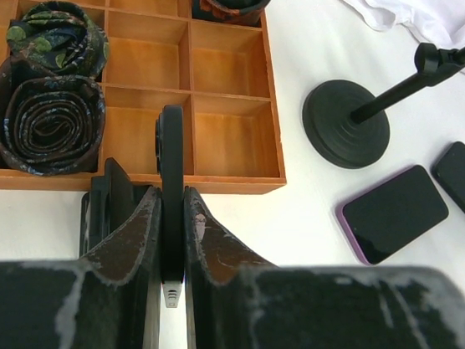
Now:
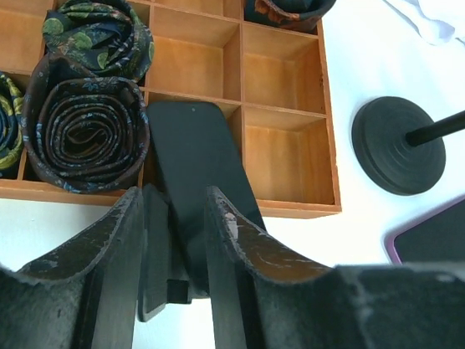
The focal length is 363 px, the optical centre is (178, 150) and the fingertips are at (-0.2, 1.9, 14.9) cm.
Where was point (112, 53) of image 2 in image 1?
[69, 54]
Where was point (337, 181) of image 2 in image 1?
[282, 156]
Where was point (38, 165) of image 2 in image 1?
[5, 152]
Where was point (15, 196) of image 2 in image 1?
out of view
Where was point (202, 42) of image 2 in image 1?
[158, 40]
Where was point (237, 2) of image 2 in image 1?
[186, 2]
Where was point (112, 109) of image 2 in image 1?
[74, 103]
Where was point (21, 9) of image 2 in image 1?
out of view
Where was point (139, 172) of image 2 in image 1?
[98, 157]
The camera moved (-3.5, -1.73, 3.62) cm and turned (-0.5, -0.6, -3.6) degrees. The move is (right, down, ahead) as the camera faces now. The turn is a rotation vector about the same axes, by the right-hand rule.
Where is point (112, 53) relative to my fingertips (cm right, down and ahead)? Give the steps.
In image 1: (69, 54)
Lens distortion: small
Corrected for the turn = (69, 54) rotated by (0.5, 0.6, 3.6) degrees = (79, 44)
Parallax in x = 79 − 112 = -33 px
Pixels from centre = 79 − 178 = -99 px
Depth = (focal length × move right − pixels from centre × move ahead) ÷ parallax = (363 × (-3.5) − (-99) × 3.62) ÷ (-33) = (-1270.5 − (-358.38)) ÷ (-33) = -912.12 ÷ (-33) = 27.6 cm
Right of the camera = (x − centre x) × depth ÷ focal length = (112 − 178) × 27.6 ÷ 363 = -5.0 cm
Down from the camera = (y − centre y) × depth ÷ focal length = (53 − 150) × 27.6 ÷ 363 = -7.4 cm
From the fingertips = (right, down, depth) − fingertips = (-5.0, -7.4, 27.6) − (-0.2, 1.9, 14.9) = (-4.8, -9.3, 12.7) cm
Would closing now pinch that exact spot? no
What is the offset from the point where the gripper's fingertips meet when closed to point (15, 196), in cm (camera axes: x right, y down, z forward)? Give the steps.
In image 1: out of view, so can't triangulate
Depth ≈ 26.9 cm
Right of the camera = (x − centre x) × depth ÷ focal length = (15 − 178) × 26.9 ÷ 363 = -12.1 cm
Down from the camera = (y − centre y) × depth ÷ focal length = (196 − 150) × 26.9 ÷ 363 = 3.4 cm
From the fingertips = (right, down, depth) − fingertips = (-12.1, 3.4, 26.9) − (-0.2, 1.9, 14.9) = (-11.9, 1.5, 12.0) cm
Would closing now pinch that exact spot? no
